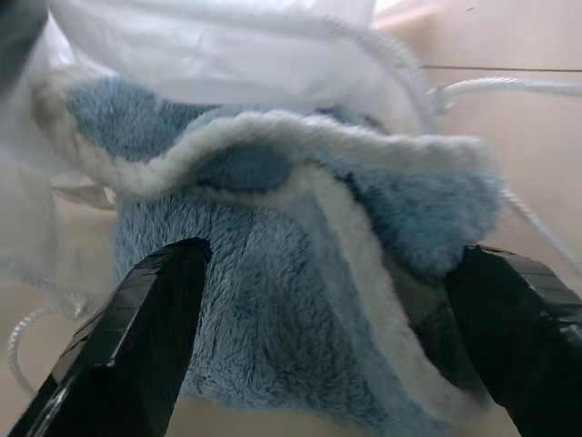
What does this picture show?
A fluffy blue cloth with a pale border lies between two black gripper fingers, next to a translucent white plastic bag and a white cord on a light surface.
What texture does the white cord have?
Twisted, like rope
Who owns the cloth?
Can't tell from the photo
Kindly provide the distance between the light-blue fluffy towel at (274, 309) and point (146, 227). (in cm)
They're about 4.6 cm apart.
